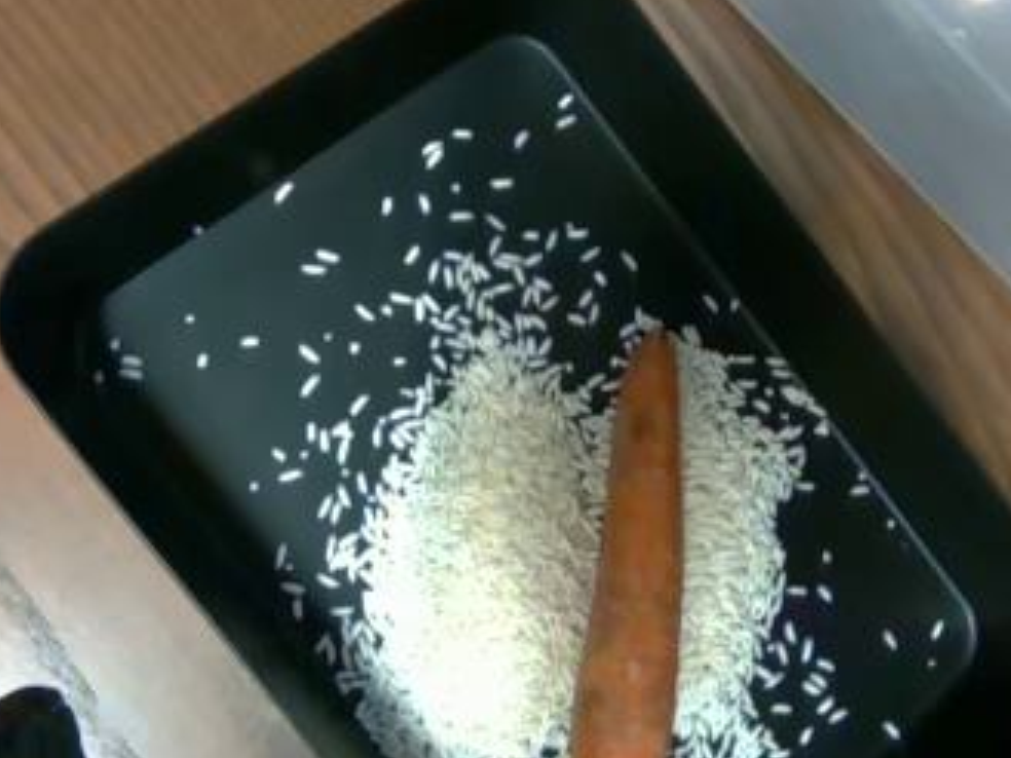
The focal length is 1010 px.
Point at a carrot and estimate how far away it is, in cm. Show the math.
Pixel: (627, 679)
Opposite edges: (601, 562), (680, 573)
Span in pixels = sqrt((680 - 601)^2 + (573 - 562)^2) = 80 px
Real span: about 2.2 cm
Depth = focal length * real span / span in pixels = 1010 * 2.2 / 80 = 27.8 cm
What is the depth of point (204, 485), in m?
0.272
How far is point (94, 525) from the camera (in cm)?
26.6
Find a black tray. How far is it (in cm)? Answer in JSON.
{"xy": [525, 32], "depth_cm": 30.4}
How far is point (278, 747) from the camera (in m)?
0.270
